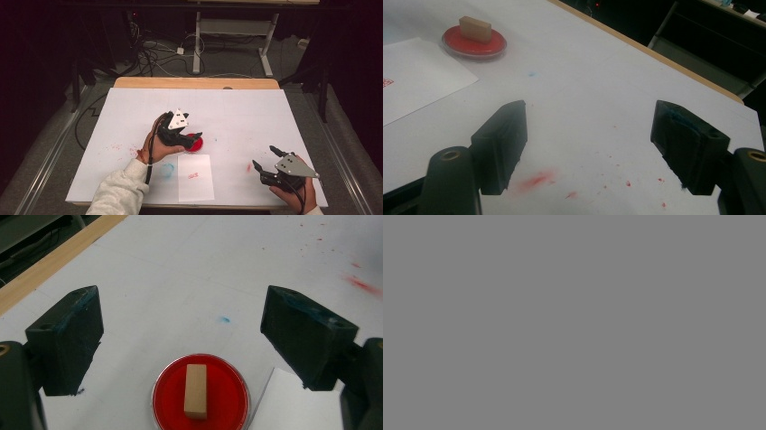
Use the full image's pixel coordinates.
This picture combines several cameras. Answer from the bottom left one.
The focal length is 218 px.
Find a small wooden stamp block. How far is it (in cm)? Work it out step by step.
Position in the image: (196, 390)
Opposite edges: (185, 391), (206, 391)
Size in pixels = 206 - 185 = 21 px
True size: about 1.5 cm
Distance = focal length * true size / size in pixels = 218 * 1.5 / 21 = 15.6 cm
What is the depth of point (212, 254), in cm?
30.1
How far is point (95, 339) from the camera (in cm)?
9.7
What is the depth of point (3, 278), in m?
1.407
